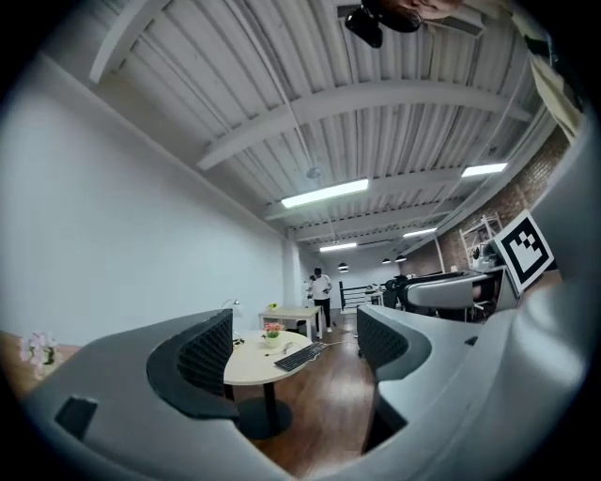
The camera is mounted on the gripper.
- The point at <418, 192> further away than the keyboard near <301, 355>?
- Yes.
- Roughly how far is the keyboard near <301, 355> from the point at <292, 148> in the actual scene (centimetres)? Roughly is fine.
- About 223 cm.
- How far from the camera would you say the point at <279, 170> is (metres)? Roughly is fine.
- About 2.13 m.
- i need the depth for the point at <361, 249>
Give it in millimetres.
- About 5798 mm.
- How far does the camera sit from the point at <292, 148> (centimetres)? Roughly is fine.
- About 176 cm.
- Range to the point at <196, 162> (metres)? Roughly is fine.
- About 1.43 m.
